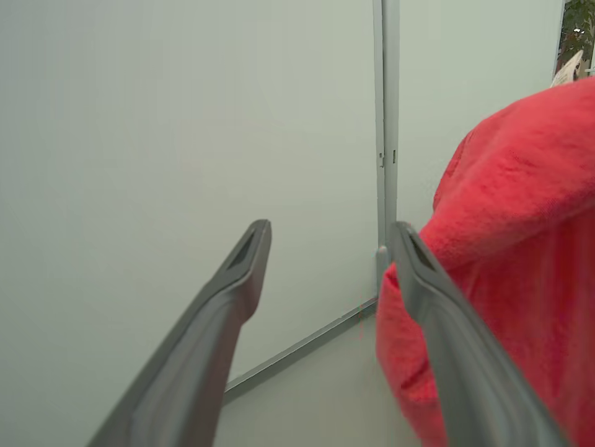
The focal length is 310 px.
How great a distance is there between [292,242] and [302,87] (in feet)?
1.072

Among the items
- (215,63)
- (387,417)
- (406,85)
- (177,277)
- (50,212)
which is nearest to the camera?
(50,212)

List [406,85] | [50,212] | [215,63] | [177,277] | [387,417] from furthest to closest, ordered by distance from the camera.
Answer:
1. [406,85]
2. [387,417]
3. [177,277]
4. [215,63]
5. [50,212]

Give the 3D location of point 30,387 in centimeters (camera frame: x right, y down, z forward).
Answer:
(-41.9, 25.8, 48.9)

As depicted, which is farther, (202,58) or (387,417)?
(387,417)

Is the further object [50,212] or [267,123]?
[267,123]

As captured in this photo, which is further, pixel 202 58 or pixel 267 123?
pixel 267 123

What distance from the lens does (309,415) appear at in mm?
673

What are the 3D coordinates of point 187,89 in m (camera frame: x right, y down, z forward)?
(-0.173, -0.213, 0.484)

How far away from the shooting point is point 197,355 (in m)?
0.063

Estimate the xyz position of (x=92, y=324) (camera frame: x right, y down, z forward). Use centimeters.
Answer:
(-33.2, 16.4, 51.3)

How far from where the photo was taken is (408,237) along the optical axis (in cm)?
9.5

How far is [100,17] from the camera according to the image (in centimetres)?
39.7

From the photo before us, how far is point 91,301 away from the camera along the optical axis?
502 millimetres

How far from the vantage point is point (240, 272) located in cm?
8.1

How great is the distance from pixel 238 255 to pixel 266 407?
0.742 metres

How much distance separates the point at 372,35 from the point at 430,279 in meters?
0.724

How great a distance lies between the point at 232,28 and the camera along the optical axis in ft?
1.602

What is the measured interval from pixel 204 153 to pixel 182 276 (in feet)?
0.744

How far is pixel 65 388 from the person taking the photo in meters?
0.518

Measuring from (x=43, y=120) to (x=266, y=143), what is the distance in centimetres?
33.1

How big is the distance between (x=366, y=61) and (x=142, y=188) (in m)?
0.530

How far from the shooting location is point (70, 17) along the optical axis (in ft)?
1.251
